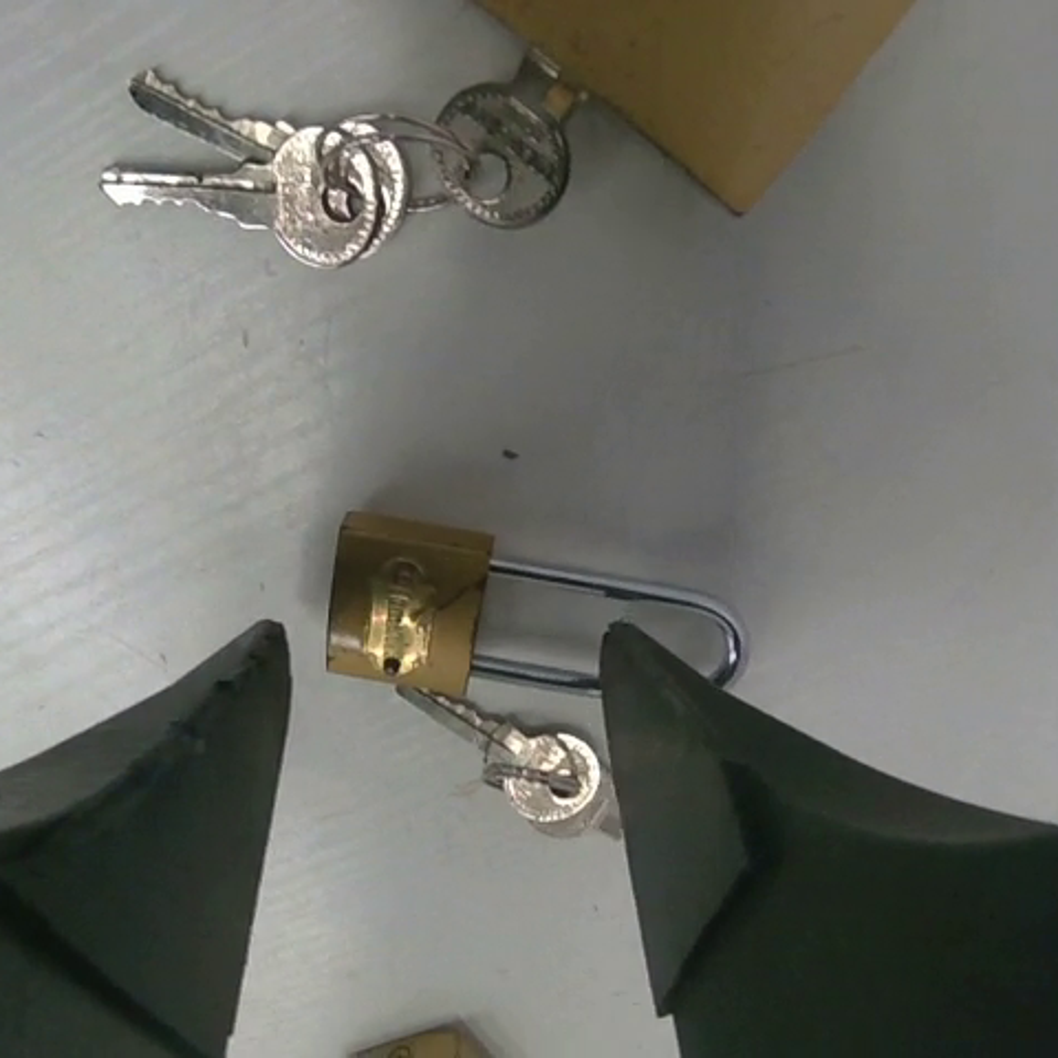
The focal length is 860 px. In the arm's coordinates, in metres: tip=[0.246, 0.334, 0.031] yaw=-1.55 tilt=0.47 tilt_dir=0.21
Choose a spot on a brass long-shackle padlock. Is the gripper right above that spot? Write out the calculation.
Brass long-shackle padlock: at (411, 578)
Going straight down, the gripper lands at: (446, 636)
Offset right in the image ≈ -0.006 m
Offset up in the image ≈ 0.012 m
Image right, in the arm's axes = (cos(yaw), sin(yaw)) = (cos(-1.55), sin(-1.55)) = (0.021, -1.000)
Image up, in the arm's axes = (-sin(yaw), cos(yaw)) = (1.000, 0.021)
Move = offset right · image right + offset up · image up = -0.006 · (0.021, -1.000) + 0.012 · (1.000, 0.021) = (0.012, 0.006) m
Target = tip + move = (0.246, 0.334) + (0.012, 0.006) = (0.258, 0.340) m
Distance to move = √(0.012² + 0.006²) = 0.013 m
Lined up (within 0.02 m)? 0.013 < 0.02, so yes
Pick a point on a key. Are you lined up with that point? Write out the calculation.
Key: at (278, 197)
Going straight down, the gripper lands at: (446, 636)
Offset right in the image ≈ -0.027 m
Offset up in the image ≈ 0.071 m
Image right, in the arm's axes = (cos(yaw), sin(yaw)) = (cos(-1.55), sin(-1.55)) = (0.021, -1.000)
Image up, in the arm's axes = (-sin(yaw), cos(yaw)) = (1.000, 0.021)
Move = offset right · image right + offset up · image up = -0.027 · (0.021, -1.000) + 0.071 · (1.000, 0.021) = (0.070, 0.028) m
Target = tip + move = (0.246, 0.334) + (0.070, 0.028) = (0.316, 0.362) m
Distance to move = √(0.070² + 0.028²) = 0.075 m
Lined up (within 0.02 m)? 0.075 ≥ 0.02, so no
